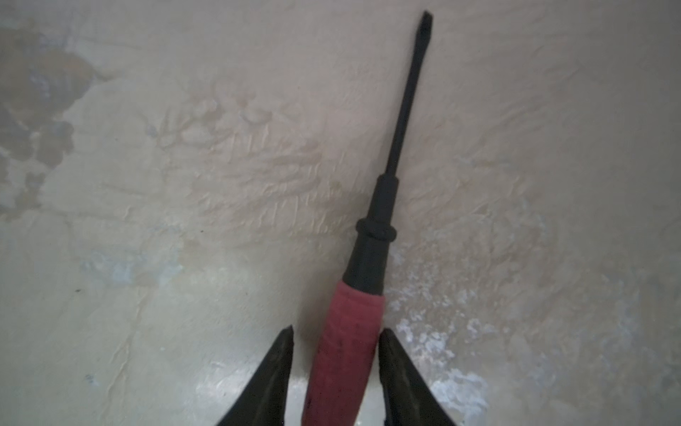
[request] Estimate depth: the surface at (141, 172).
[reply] 10.4 centimeters
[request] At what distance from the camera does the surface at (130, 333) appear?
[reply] 10.5 centimeters
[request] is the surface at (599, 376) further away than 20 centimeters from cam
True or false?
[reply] false
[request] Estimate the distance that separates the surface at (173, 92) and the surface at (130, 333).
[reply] 10.0 centimeters
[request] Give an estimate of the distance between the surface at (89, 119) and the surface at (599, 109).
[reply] 22.0 centimeters
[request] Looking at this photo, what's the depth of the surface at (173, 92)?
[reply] 10.3 centimeters
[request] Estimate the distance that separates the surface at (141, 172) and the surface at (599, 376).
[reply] 21.6 centimeters
